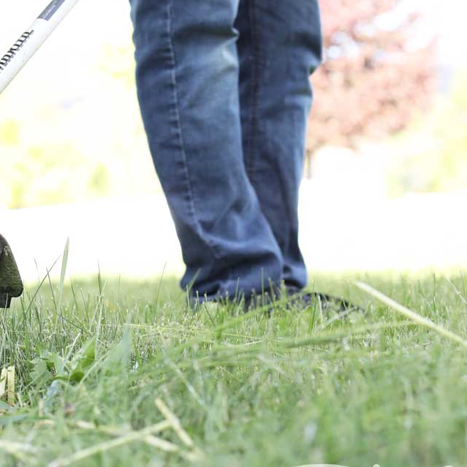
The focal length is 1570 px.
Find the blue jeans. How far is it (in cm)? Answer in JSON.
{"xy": [210, 6], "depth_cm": 275.0}
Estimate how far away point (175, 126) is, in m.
2.755
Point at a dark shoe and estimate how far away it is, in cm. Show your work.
Pixel: (300, 300)
Edge pixels: (246, 298), (359, 308)
Size in the image = sqrt((359 - 246)^2 + (308 - 298)^2) = 113 px
Actual size ≈ 18.5 cm
Distance = focal length * actual size / size in the image = 1570 * 18.5 / 113 = 257.0 cm
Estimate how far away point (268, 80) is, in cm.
295.4
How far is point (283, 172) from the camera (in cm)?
292.8
